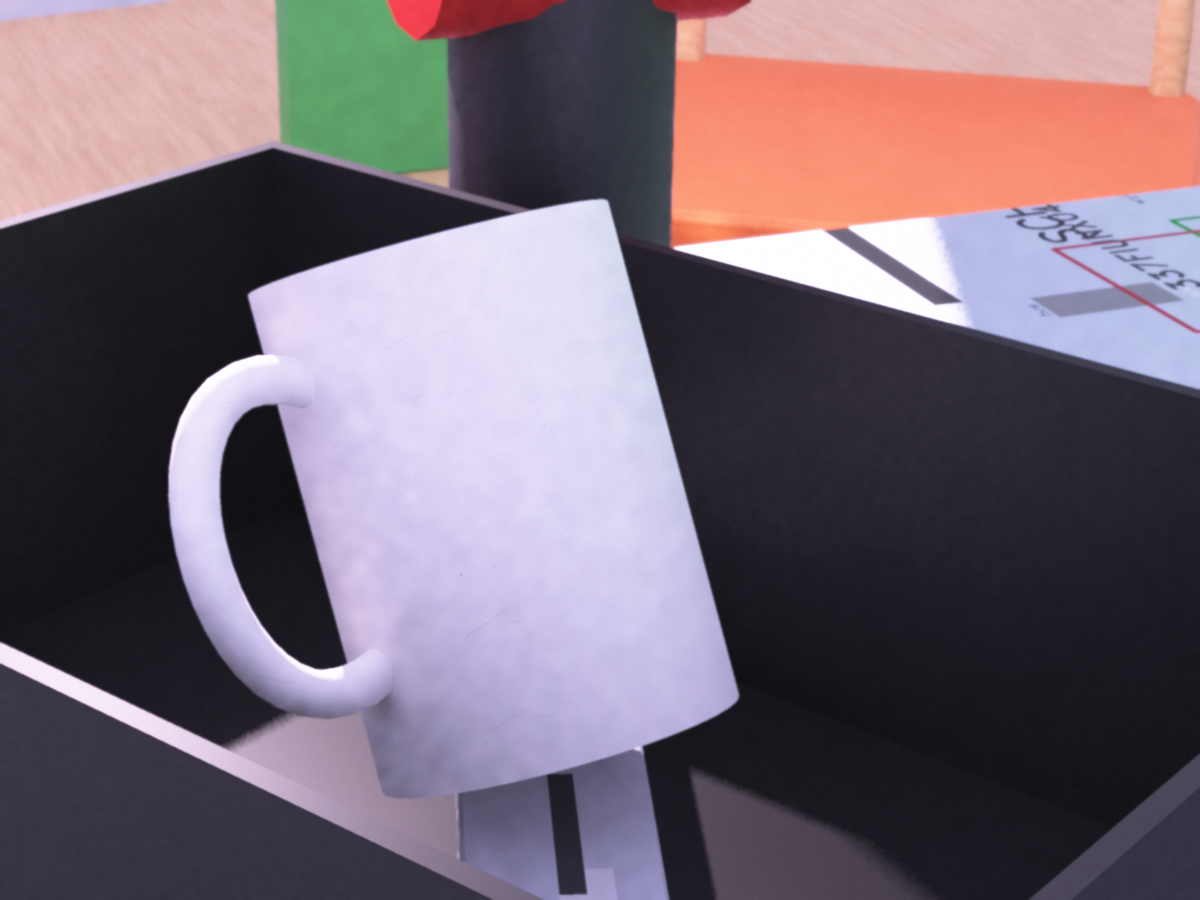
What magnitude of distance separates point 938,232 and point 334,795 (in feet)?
1.676

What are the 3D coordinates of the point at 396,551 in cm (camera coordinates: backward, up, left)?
(-50.5, -2.1, 4.1)

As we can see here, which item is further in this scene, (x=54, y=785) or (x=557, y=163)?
(x=557, y=163)

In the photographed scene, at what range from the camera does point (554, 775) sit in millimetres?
562

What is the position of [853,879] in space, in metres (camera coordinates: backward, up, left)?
(-0.594, -0.102, -0.060)

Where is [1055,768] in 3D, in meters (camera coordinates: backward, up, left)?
(-0.623, -0.079, -0.114)

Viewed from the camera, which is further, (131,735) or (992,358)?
(992,358)

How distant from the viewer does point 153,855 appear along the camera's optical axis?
43.0 cm

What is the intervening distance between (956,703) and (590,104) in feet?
0.707

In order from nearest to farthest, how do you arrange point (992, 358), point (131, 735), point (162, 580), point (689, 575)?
point (131, 735) → point (689, 575) → point (992, 358) → point (162, 580)

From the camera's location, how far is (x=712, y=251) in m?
1.028

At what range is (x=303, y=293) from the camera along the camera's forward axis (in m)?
0.507

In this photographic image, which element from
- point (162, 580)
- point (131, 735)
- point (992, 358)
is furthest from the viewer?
point (162, 580)

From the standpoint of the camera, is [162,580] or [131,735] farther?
[162,580]

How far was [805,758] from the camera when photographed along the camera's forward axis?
645mm

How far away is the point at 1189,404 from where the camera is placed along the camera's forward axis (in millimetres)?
567

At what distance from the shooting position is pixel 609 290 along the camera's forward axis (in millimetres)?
519

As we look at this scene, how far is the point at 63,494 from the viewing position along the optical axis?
2.315ft

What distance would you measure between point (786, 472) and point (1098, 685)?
9.8 cm

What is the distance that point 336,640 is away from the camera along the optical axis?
701 millimetres

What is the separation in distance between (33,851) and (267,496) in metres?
0.324

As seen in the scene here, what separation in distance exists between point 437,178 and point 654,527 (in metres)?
2.768

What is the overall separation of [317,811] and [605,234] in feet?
0.553
